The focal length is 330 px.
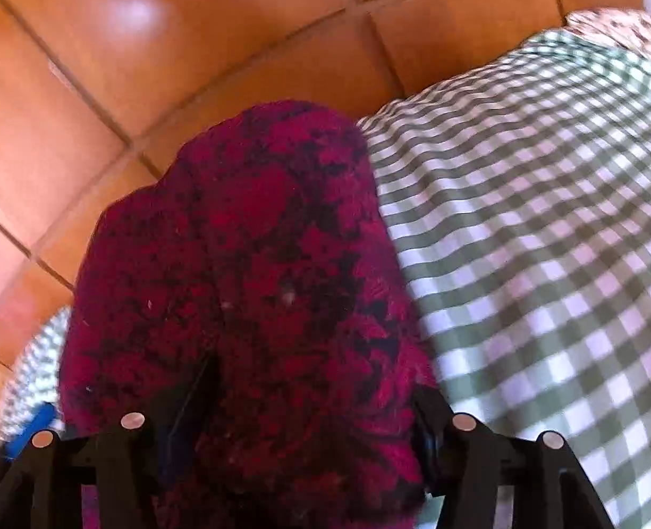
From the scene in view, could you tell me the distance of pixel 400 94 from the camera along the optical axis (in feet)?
1.532

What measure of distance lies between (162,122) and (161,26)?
6.12 inches

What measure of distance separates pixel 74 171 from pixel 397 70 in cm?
56.3

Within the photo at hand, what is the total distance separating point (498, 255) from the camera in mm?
231

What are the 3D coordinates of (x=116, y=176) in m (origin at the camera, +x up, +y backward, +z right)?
(0.157, -0.463, -0.352)

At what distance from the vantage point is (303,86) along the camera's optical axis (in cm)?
43.2

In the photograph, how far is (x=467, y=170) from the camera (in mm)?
299

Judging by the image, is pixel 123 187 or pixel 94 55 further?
pixel 123 187

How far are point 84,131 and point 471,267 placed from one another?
21.95 inches

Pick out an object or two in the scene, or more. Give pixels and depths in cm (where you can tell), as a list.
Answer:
- wardrobe (82, 82): 32.7 cm
- checked sheet (560, 268): 20.0 cm
- garment (242, 294)

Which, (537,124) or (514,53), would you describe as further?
(514,53)

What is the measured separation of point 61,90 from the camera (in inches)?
12.63

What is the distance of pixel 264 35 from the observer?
1.186 ft

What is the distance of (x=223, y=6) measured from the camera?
0.314 m

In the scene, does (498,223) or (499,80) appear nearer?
(498,223)

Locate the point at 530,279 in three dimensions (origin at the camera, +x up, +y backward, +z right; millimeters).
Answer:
(-9, -206, 150)

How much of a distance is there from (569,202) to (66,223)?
765 millimetres

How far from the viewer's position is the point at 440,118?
0.365 metres
